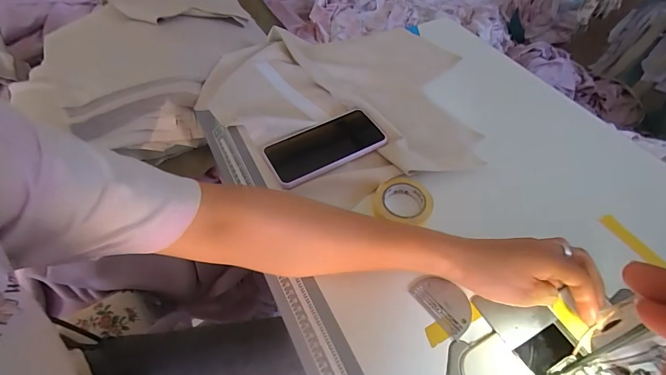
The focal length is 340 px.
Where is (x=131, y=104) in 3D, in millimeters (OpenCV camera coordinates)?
(-306, -126, 520)

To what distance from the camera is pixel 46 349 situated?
242 millimetres

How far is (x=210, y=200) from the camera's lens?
13.29 inches

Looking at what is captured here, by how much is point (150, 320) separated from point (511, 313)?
22.34 inches

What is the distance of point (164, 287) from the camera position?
0.615 metres

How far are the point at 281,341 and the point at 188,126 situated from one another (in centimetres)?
38.3

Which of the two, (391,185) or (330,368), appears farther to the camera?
(391,185)

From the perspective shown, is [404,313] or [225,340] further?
[225,340]

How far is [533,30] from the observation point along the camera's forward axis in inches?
87.97

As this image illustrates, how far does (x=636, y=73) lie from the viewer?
156.1cm

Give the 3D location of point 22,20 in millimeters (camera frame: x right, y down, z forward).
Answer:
(-864, -465, 950)

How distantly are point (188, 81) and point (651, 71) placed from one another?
187.7 centimetres

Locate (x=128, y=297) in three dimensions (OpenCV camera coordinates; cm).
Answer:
(-35.5, 19.1, 59.3)

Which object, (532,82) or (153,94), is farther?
(532,82)

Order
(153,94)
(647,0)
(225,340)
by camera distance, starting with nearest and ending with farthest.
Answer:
(225,340)
(153,94)
(647,0)

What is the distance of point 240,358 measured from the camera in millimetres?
401

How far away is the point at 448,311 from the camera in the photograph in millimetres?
343

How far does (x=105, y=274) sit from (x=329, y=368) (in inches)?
18.00

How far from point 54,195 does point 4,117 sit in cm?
5.8

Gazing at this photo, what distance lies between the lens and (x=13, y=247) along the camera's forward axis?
9.94 inches

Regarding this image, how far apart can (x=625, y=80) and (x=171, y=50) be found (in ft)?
6.371

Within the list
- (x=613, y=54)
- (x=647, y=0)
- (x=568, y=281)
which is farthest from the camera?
(x=613, y=54)

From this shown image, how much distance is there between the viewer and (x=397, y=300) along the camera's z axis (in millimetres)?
353
